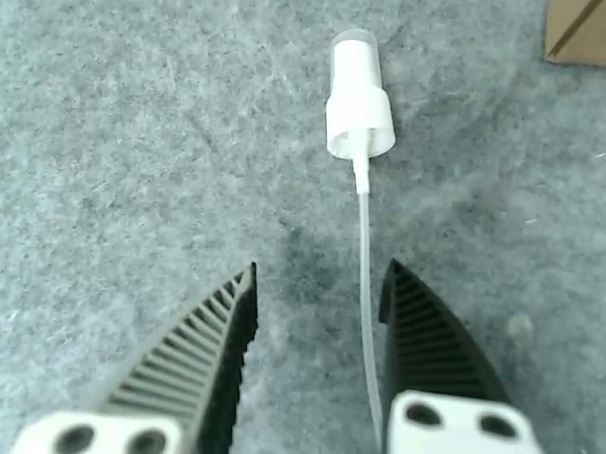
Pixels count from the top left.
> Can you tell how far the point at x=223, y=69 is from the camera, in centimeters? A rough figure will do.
17 cm
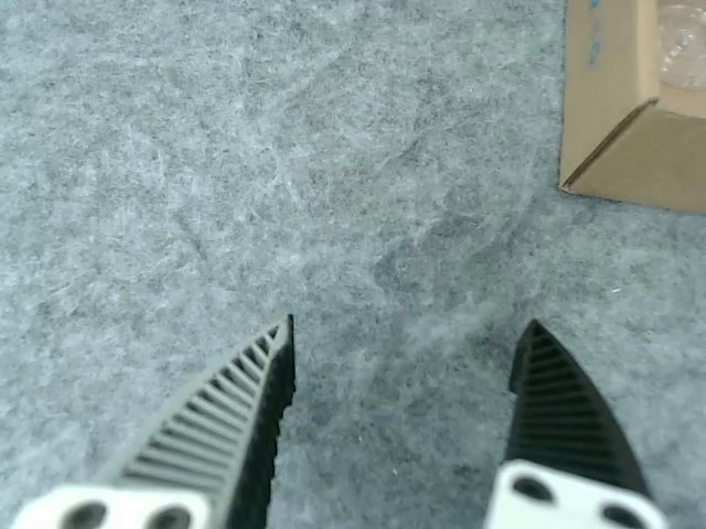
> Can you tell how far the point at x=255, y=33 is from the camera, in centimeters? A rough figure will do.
19 cm
